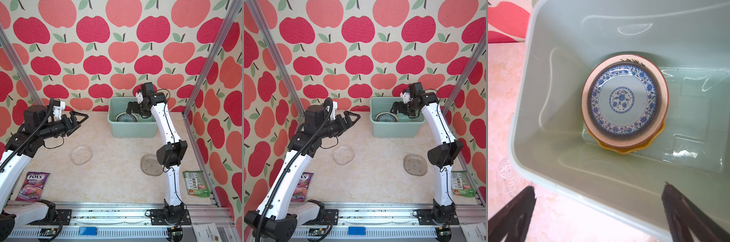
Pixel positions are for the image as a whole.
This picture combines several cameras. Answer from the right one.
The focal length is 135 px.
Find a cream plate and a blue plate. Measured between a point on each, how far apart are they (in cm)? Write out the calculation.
Cream plate: at (662, 100), depth ~ 24.9 cm
Blue plate: at (623, 100), depth ~ 29.4 cm
Gap in the image plane ~ 6.5 cm
Depth gap = 29.4 - 24.9 = 4.5 cm
Total distance = sqrt(gap in the image plane**2 + depth gap**2) = sqrt(6.5**2 + 4.5**2) = 7.9 cm
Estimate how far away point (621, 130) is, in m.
0.28
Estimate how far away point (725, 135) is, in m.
0.26
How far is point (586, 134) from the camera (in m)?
0.36
